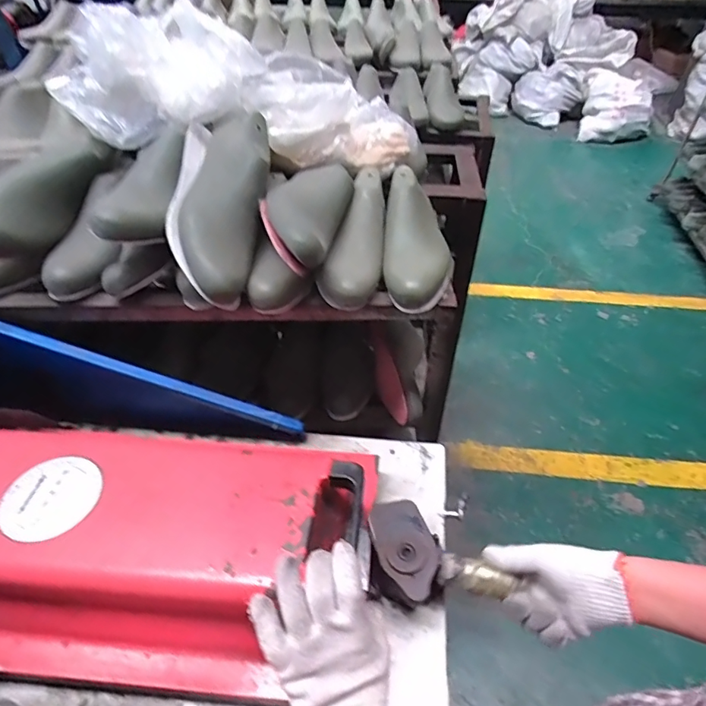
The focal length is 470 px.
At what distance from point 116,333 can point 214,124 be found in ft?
1.266

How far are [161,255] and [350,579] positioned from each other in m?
0.450

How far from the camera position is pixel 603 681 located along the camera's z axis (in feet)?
3.860

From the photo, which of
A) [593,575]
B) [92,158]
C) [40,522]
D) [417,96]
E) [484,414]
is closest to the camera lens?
[593,575]

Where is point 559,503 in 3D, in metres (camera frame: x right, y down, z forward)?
(0.695, 0.508, 1.546)

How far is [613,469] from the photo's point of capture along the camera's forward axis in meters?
1.643

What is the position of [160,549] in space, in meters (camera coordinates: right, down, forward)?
(-0.189, 0.195, 0.475)

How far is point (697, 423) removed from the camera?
1.801 meters

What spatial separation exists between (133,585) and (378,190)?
1.850 feet

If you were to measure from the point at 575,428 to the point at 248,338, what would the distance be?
148.2 cm

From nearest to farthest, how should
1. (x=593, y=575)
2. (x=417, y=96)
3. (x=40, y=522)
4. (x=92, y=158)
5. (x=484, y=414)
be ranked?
(x=593, y=575), (x=40, y=522), (x=92, y=158), (x=417, y=96), (x=484, y=414)

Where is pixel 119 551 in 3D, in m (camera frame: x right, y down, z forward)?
(-0.229, 0.196, 0.475)

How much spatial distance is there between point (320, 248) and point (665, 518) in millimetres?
1595

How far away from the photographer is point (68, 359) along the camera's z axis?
642mm

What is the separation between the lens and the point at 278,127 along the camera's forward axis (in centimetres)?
70.2

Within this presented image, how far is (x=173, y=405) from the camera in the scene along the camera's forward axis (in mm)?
689

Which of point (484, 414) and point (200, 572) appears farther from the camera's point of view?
point (484, 414)

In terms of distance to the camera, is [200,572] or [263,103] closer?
[200,572]

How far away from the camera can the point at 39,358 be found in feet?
2.118

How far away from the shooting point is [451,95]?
1086 mm

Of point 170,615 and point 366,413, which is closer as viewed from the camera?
point 170,615

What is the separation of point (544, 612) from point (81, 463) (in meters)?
0.519

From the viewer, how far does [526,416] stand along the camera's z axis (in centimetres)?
184.5
